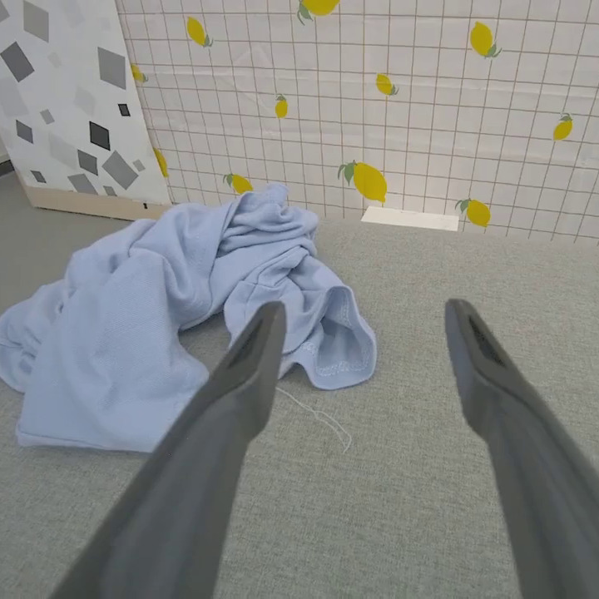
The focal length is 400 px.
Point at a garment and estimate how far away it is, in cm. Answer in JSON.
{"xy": [151, 316], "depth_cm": 23.2}
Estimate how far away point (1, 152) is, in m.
1.543
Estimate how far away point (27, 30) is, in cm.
92.9
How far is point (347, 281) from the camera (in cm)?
34.9
